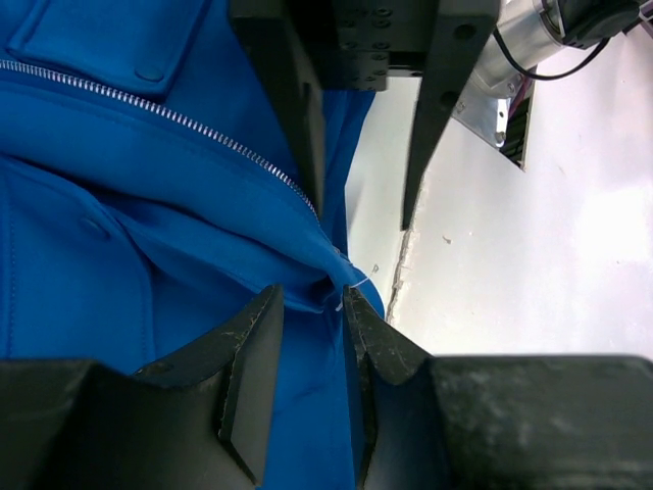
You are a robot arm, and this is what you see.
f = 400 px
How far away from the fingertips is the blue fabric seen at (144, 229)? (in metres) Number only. 0.093
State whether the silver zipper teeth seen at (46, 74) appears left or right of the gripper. left
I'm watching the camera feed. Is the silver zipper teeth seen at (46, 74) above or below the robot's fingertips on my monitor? above
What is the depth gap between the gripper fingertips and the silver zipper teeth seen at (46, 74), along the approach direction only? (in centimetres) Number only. 8.6
